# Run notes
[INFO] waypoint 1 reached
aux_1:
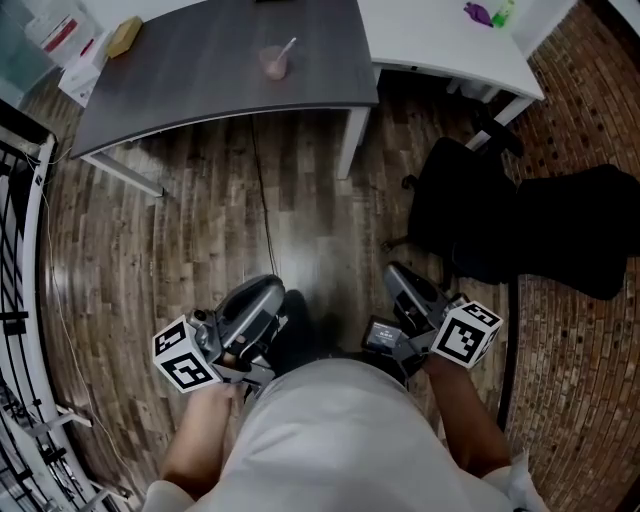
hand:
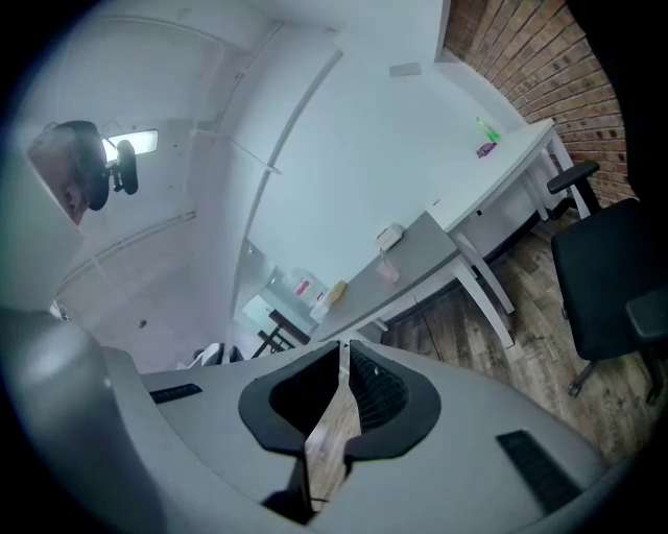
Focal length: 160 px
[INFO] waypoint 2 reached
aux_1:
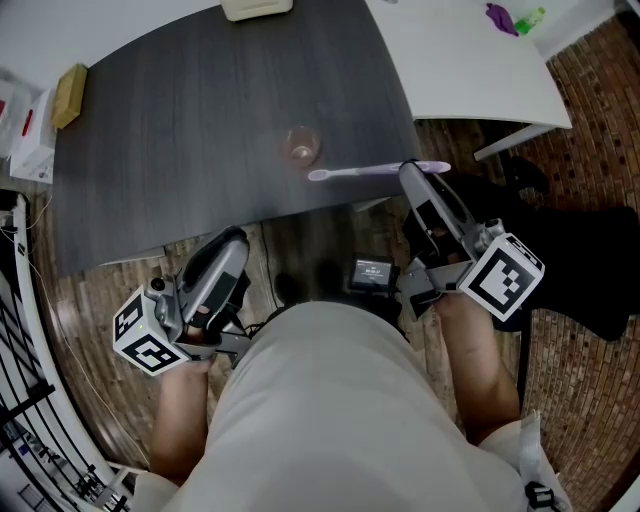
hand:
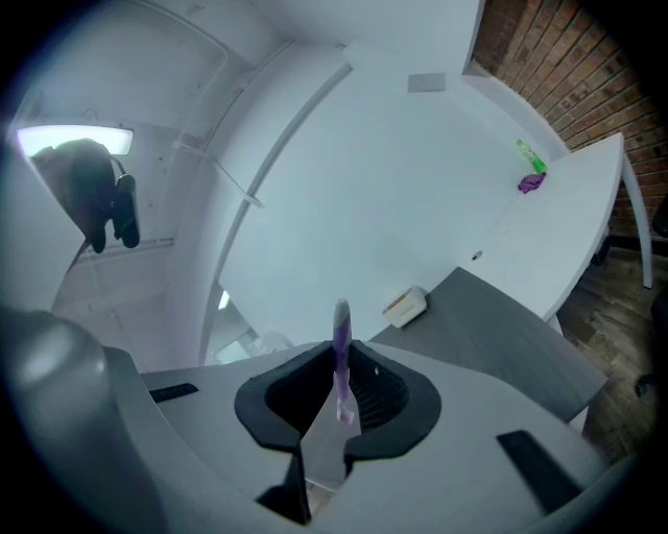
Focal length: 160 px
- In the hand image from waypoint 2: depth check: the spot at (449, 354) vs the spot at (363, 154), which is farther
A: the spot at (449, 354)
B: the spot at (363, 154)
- B
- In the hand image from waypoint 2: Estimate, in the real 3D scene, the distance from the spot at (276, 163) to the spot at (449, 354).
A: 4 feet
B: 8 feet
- A
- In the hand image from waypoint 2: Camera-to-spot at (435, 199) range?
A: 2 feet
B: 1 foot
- A
